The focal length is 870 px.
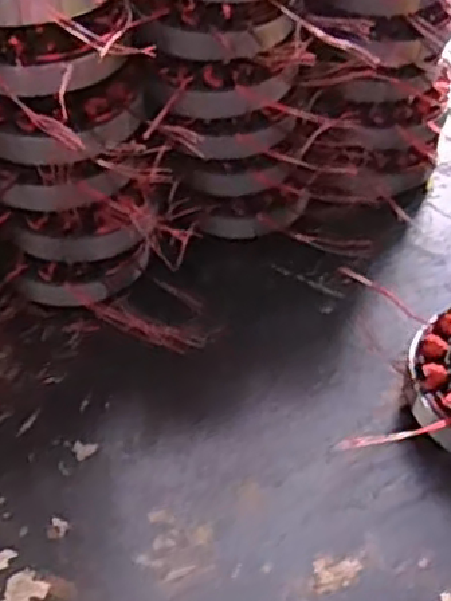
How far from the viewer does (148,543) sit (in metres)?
0.39

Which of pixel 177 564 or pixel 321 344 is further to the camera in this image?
pixel 321 344

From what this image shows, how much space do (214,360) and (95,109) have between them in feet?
0.48

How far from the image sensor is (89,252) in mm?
451

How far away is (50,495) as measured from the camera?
0.40m

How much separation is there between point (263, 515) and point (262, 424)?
4.9 cm

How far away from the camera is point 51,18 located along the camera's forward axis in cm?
35.7

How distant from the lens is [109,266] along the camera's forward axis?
47.5cm

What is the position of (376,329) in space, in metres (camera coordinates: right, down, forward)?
(0.083, 0.016, 0.482)

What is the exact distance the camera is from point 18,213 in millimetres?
434

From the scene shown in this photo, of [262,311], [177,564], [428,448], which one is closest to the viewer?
[177,564]

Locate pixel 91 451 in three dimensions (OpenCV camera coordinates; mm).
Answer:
(-64, 72, 420)

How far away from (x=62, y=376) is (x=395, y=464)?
17.2 cm

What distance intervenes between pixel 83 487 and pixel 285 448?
9.8 centimetres

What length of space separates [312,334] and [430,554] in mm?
131

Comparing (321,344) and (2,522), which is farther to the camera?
(321,344)

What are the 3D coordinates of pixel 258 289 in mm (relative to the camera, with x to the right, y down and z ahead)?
(19, -7, 498)

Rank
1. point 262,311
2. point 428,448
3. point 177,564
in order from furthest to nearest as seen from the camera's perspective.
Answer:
point 262,311 > point 428,448 > point 177,564

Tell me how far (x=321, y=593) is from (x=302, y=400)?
10.0 centimetres

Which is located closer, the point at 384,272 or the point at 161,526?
the point at 161,526

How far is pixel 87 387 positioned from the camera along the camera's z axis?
0.44 m

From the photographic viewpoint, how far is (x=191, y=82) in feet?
1.38

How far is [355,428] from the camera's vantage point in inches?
17.34
